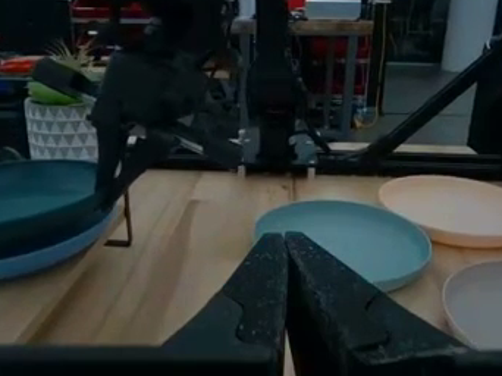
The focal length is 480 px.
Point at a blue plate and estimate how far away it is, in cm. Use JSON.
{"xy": [372, 238], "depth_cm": 54.2}
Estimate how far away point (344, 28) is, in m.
2.794
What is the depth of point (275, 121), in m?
0.745
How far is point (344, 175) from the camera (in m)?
0.748
